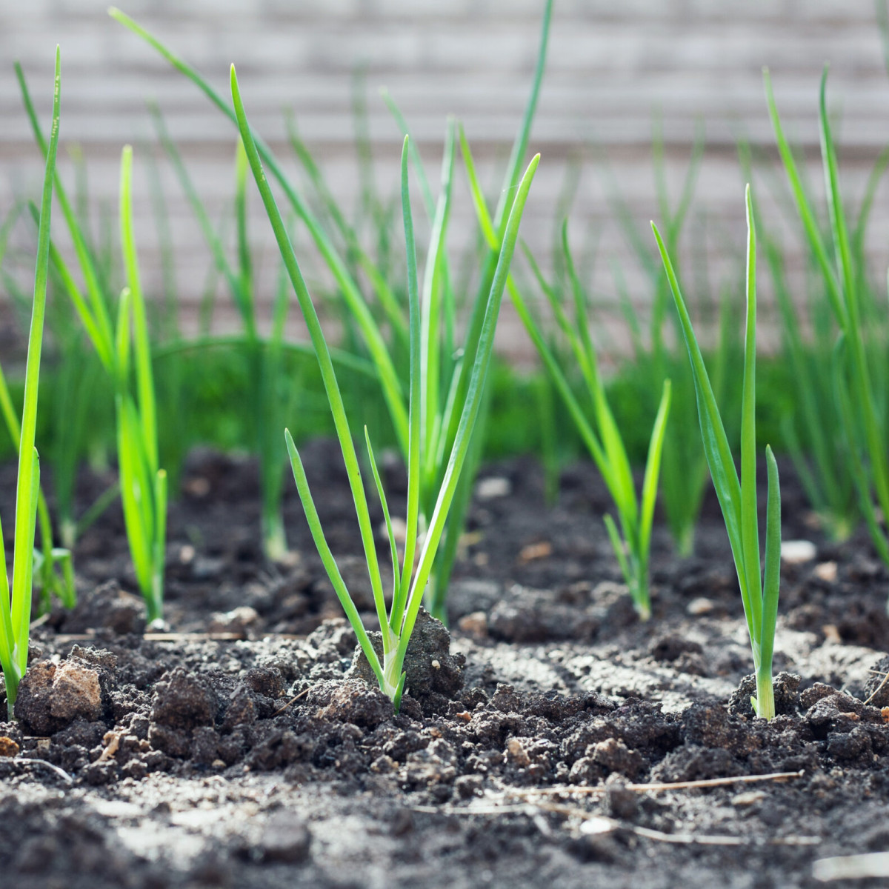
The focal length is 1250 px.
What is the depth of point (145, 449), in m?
0.50
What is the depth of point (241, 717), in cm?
39.9
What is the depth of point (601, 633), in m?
0.52
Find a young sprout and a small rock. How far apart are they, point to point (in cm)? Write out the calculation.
Young sprout: pixel (453, 461), depth: about 39.6 cm
Small rock: pixel (58, 696), depth: about 40.2 cm
Gap in the image plane: about 14.8 cm
Depth gap = 40.2 - 39.6 = 0.6 cm
Total distance = sqrt(gap in the image plane^2 + depth gap^2) = sqrt(14.8^2 + 0.6^2) = 14.8 cm
